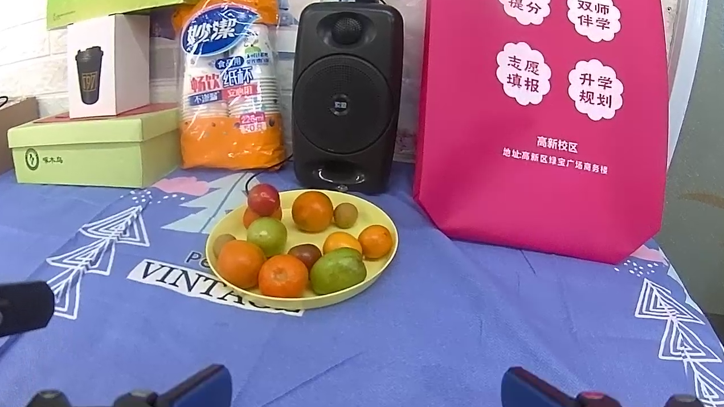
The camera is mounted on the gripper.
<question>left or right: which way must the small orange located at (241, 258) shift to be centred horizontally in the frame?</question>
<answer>right</answer>
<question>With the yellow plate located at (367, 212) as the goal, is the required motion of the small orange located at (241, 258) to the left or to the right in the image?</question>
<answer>right</answer>
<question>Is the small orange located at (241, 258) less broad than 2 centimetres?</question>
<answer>no</answer>
